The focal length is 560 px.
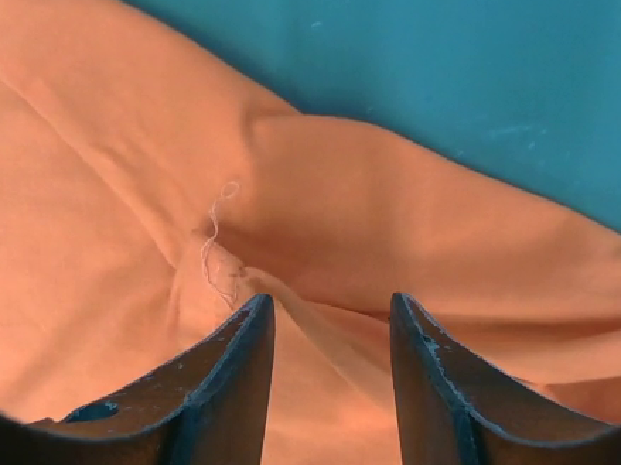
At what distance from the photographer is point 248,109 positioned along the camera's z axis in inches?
6.15

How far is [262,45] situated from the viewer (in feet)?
0.519

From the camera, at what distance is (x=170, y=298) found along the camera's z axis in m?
0.178

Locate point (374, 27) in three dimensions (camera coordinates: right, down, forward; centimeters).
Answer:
(1.8, -5.7, 15.3)

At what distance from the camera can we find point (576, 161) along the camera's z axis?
157 mm

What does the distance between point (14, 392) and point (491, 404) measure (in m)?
0.180

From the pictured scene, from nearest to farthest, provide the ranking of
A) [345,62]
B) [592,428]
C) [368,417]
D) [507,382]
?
[592,428], [507,382], [345,62], [368,417]

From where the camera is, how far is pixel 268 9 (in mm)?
155

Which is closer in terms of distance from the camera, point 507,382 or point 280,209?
point 507,382

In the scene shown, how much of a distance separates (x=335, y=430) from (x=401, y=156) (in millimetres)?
91

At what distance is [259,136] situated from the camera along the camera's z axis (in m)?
0.155

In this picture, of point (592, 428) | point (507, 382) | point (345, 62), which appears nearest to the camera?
point (592, 428)

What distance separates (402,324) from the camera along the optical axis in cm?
11.9

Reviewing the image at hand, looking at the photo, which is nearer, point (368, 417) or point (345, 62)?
point (345, 62)

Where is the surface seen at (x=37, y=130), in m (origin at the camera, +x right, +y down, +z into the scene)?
(-0.083, -0.031, 0.172)

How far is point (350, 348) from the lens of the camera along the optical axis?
16.1 cm

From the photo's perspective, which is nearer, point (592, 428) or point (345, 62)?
point (592, 428)

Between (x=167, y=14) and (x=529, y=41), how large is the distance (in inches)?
4.02

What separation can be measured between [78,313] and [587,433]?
6.62 inches

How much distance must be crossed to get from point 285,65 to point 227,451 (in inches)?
4.34

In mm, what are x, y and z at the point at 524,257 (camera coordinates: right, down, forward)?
(64, 8, 162)

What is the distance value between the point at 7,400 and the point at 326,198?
0.446 ft

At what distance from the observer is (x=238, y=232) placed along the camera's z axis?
0.165m
